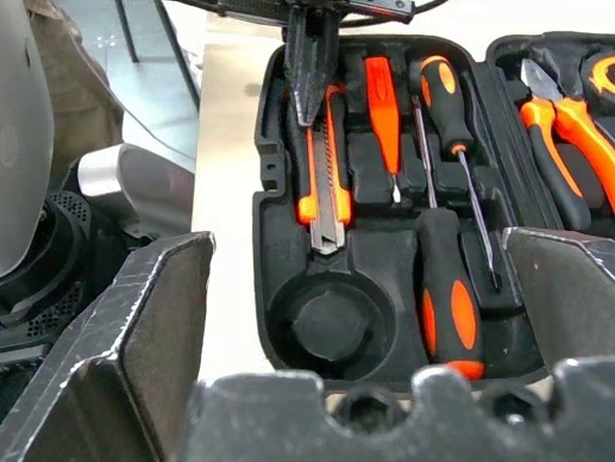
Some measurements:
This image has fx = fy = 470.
* **the slim red screwdriver seen at x=382, y=114 depth:** 28.3 centimetres
* **the orange-and-black utility knife seen at x=324, y=193 depth:** 24.8 centimetres
* **the spot at pixel x=297, y=57 depth:** 27.0 centimetres
* **the spot at pixel x=333, y=356 depth:** 20.4 centimetres
* **the spot at pixel x=271, y=356 depth:** 19.4 centimetres
* **the spot at pixel x=167, y=301 depth:** 7.2 centimetres
* **additional distance the spot at pixel x=287, y=153 beyond the spot at pixel x=152, y=328:** 20.0 centimetres
* **straight-line distance the slim red screwdriver seen at x=382, y=114 to the orange-and-black utility knife seen at x=324, y=193:** 7.2 centimetres
